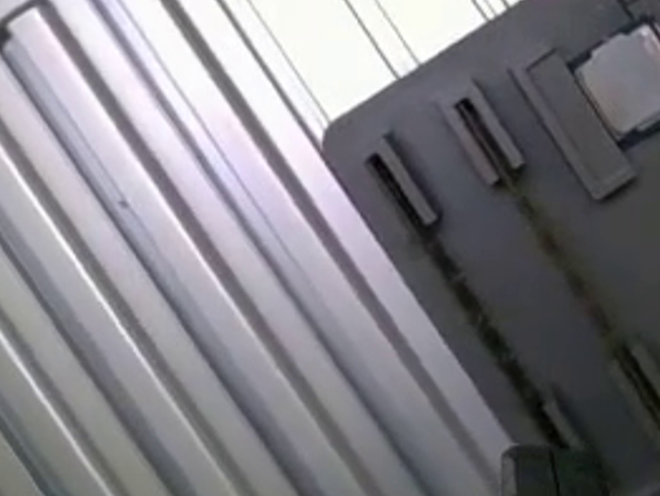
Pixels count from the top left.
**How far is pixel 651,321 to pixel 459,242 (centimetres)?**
roughly 7.5 centimetres

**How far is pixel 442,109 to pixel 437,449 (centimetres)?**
roughly 12.7 centimetres

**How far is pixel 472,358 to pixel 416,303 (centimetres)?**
roughly 2.9 centimetres

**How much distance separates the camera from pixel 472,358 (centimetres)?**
Maybe 36.6 centimetres.

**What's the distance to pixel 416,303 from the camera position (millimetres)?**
371 millimetres, roughly.

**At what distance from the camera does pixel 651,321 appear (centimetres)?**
The camera is 35.3 centimetres from pixel 651,321.

